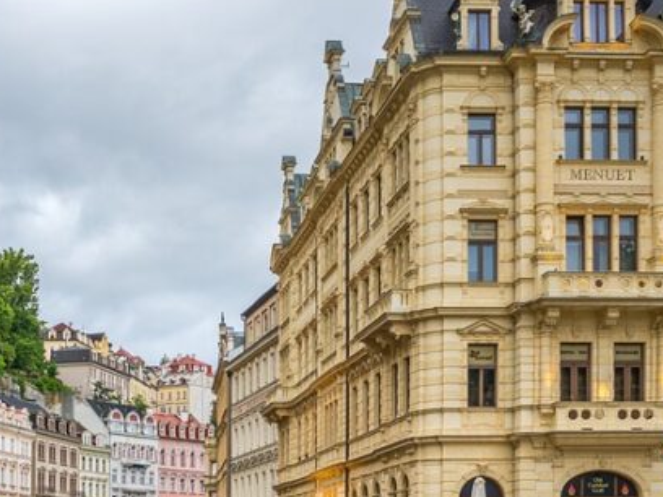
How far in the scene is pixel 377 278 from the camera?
197 feet

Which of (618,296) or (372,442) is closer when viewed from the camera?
(618,296)

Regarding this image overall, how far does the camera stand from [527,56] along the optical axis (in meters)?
51.0

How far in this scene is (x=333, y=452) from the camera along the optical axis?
229 ft

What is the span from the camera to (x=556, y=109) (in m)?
51.3

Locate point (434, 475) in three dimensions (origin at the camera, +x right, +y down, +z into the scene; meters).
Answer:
(3.04, 6.70, 51.28)

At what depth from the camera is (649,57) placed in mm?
51516

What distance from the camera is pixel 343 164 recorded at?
66.6 m

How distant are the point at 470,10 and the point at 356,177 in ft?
45.0

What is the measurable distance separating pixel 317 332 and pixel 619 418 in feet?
89.3

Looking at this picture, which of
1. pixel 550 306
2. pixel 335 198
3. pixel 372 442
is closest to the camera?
pixel 550 306

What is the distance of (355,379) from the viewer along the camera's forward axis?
6388 cm

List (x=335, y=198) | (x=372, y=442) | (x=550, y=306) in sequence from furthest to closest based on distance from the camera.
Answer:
(x=335, y=198) > (x=372, y=442) > (x=550, y=306)

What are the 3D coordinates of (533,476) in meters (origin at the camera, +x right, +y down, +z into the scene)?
(5.81, 6.58, 50.25)

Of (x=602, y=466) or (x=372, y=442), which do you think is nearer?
(x=602, y=466)

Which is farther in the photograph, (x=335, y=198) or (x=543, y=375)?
(x=335, y=198)

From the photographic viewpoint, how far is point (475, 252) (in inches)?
2038

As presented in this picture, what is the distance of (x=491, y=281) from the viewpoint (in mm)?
51731

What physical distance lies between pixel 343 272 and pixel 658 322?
18722 millimetres

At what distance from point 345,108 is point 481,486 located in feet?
85.7

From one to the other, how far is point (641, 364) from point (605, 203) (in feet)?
15.8

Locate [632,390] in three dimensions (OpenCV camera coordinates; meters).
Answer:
(8.77, 4.15, 51.18)

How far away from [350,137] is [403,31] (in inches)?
544
